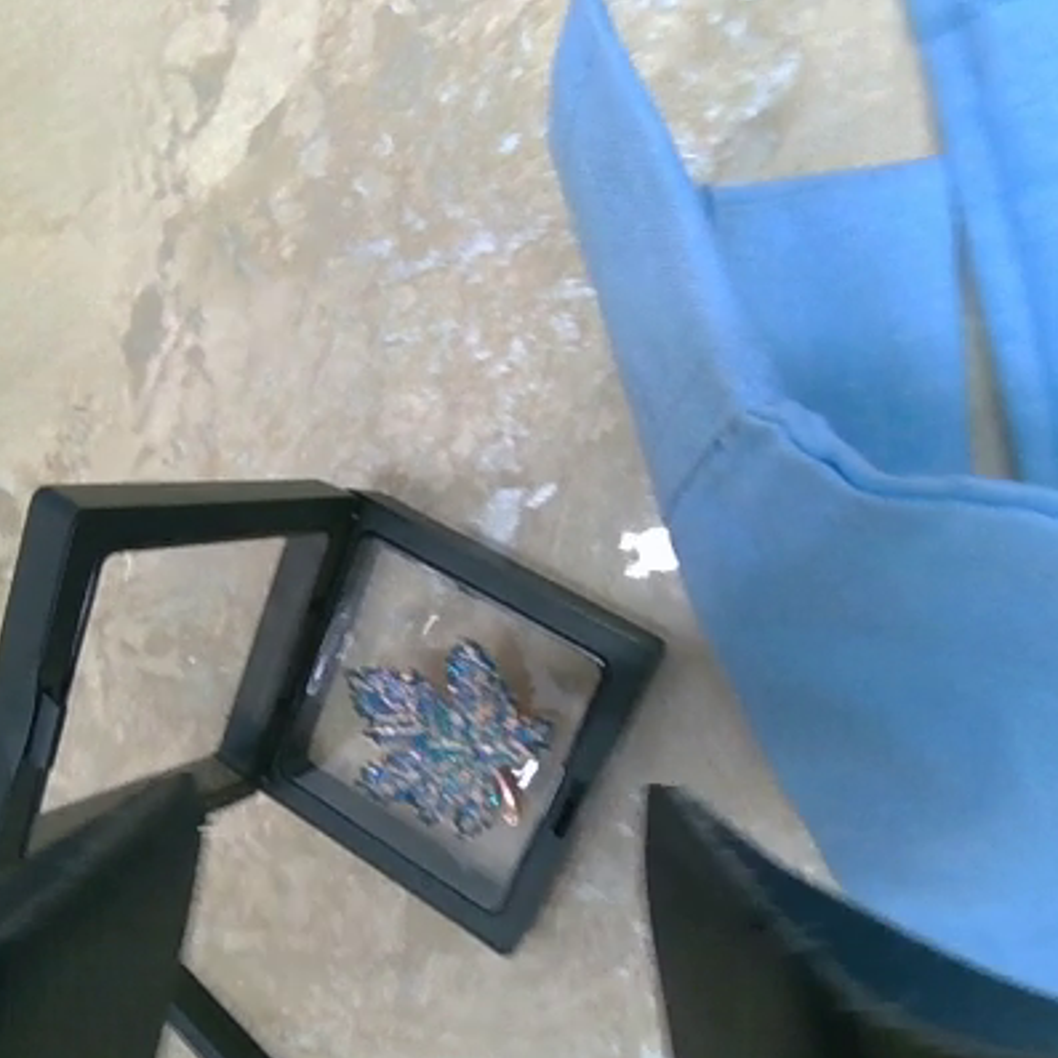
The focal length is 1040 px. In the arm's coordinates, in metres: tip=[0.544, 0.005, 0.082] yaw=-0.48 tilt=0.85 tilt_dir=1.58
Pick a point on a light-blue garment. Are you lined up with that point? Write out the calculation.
Light-blue garment: pixel (1030, 696)
Where the gripper would land if lowered vertically: (564, 734)
Error right in the picture ≈ 0.077 m
Error up in the picture ≈ 0.020 m
Picture right, in the arm's axes = (cos(yaw), sin(yaw)) = (cos(-0.48), sin(-0.48)) = (0.887, -0.462)
Picture up, in the arm's axes = (-sin(yaw), cos(yaw)) = (0.462, 0.887)
Move = error right · picture right + error up · picture up = 0.077 · (0.887, -0.462) + 0.020 · (0.462, 0.887) = (0.078, -0.018) m
New position = tip + move = (0.544, 0.005) + (0.078, -0.018) = (0.622, -0.013) m
Distance to move = √(0.078² + (-0.018)²) = 0.080 m
Lined up (within 0.02 m)? 0.080 ≥ 0.02, so no
